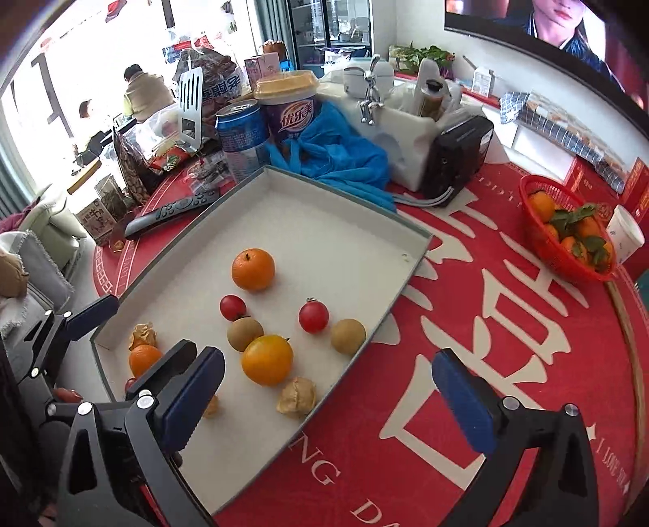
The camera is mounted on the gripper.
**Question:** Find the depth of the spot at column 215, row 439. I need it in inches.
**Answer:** It's 5.7 inches away.

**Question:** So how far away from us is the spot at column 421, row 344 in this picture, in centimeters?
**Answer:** Approximately 18.1 centimeters.

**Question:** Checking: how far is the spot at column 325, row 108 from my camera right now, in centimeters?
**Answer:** Its depth is about 25.5 centimeters.

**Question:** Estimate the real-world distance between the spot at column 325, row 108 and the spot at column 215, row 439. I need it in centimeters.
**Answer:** Best guess: 35.5 centimeters.

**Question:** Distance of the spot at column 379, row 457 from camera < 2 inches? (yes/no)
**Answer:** No.

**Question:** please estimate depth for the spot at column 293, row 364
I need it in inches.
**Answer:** It's about 7.0 inches away.

